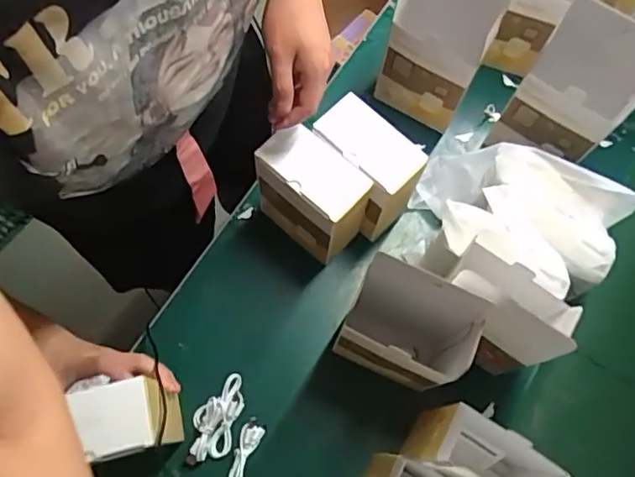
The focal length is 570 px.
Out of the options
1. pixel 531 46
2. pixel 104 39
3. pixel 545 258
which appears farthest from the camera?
pixel 531 46

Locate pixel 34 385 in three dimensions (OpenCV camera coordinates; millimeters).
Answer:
(-183, 95, 368)

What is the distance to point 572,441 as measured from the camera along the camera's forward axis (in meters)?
0.704

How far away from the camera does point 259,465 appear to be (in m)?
0.658

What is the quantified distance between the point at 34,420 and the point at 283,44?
1.209ft

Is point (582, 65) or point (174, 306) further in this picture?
point (174, 306)

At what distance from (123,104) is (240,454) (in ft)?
1.436

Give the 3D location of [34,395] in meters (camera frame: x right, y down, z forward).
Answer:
(-0.183, 0.101, 0.367)

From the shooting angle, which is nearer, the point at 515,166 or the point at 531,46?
the point at 515,166

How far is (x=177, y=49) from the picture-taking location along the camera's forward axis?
38.9 centimetres

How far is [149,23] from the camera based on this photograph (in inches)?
13.77

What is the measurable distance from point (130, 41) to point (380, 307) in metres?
0.447

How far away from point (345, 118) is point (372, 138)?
0.126 feet

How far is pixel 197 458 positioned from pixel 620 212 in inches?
22.30

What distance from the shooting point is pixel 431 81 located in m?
0.731

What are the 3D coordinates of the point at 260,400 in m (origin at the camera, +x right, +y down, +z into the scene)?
(-0.068, 0.193, 0.678)

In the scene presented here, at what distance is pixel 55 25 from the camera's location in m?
0.292

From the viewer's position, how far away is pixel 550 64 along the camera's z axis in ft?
2.143

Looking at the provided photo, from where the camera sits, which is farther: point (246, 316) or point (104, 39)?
point (246, 316)

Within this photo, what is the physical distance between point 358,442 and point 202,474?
18.6 centimetres

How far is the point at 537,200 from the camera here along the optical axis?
66.9cm

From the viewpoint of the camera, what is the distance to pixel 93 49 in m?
0.324

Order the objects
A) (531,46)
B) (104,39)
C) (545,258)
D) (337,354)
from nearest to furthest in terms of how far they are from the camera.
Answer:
(104,39) → (545,258) → (337,354) → (531,46)
